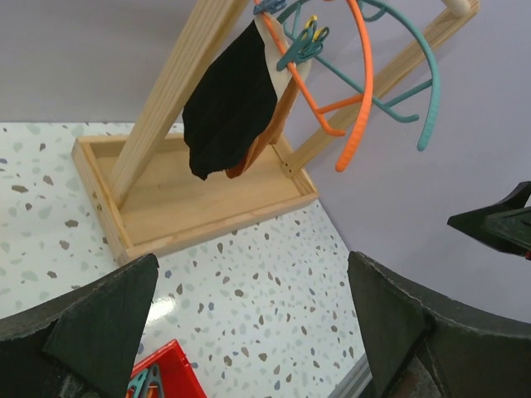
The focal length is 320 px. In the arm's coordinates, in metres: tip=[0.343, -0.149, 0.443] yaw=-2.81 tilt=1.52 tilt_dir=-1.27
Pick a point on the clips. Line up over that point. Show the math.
Clips: pixel (303, 46)
Going straight down, the gripper lands at: (72, 387)
Offset right in the image ≈ 0.068 m
Offset up in the image ≈ 0.306 m
Image right, in the arm's axes = (cos(yaw), sin(yaw)) = (cos(-2.81), sin(-2.81)) = (-0.946, -0.326)
Image up, in the arm's axes = (-sin(yaw), cos(yaw)) = (0.326, -0.946)
Move = offset right * image right + offset up * image up = 0.068 * (-0.946, -0.326) + 0.306 * (0.326, -0.946) = (0.035, -0.312) m
Target = tip + move = (0.343, -0.149) + (0.035, -0.312) = (0.378, -0.461) m
Length of the move = sqrt(0.035^2 + (-0.312)^2) = 0.314 m
Lined up before moving (within 0.02 m)? 0.314 >= 0.02, so no
